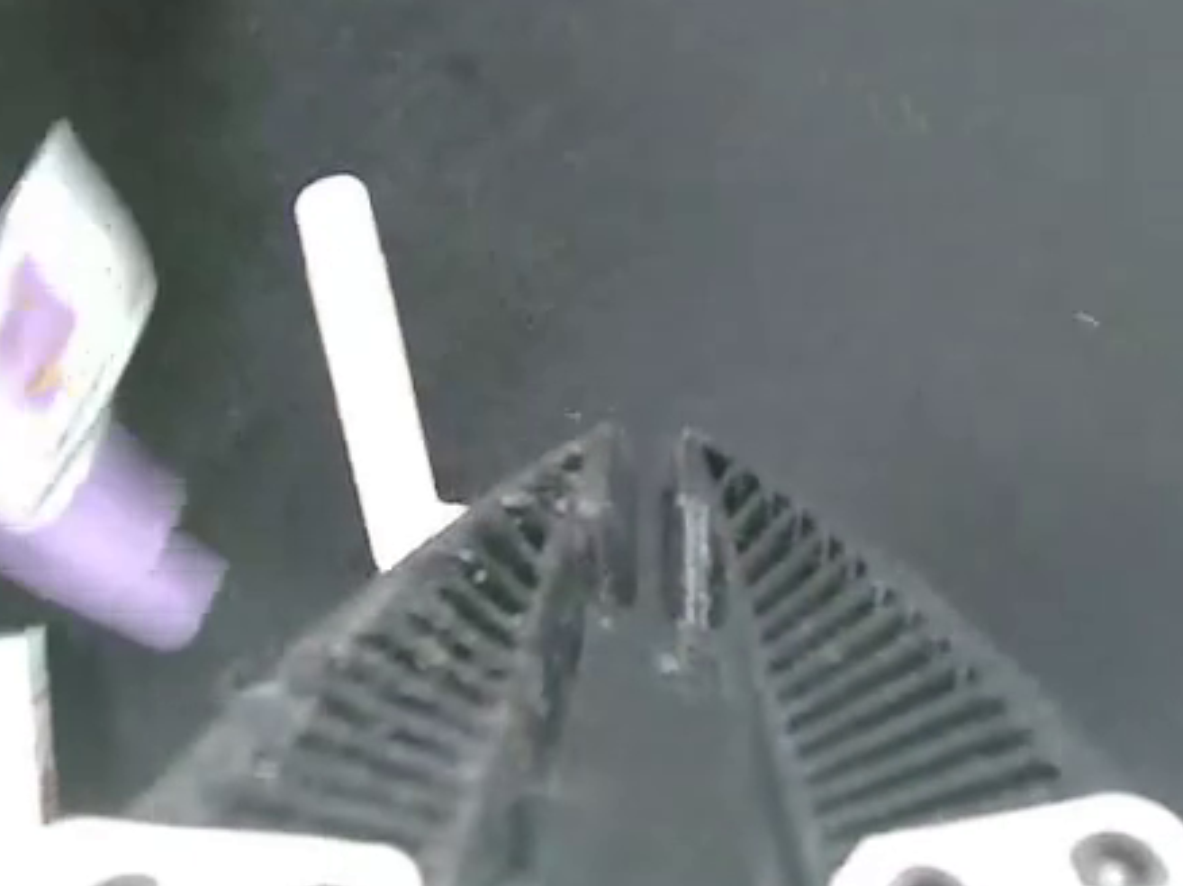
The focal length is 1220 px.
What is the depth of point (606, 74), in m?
0.258
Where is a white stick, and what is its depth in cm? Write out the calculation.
Position in the image: (336, 217)
Endpoints: (334, 379), (406, 359)
Span in pixels = sqrt((406 - 334)^2 + (379 - 359)^2) = 75 px
True span ≈ 1.4 cm
Distance = focal length * true span / span in pixels = 1220 * 1.4 / 75 = 22.8 cm
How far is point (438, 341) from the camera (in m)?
0.241
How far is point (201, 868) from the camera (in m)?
0.074
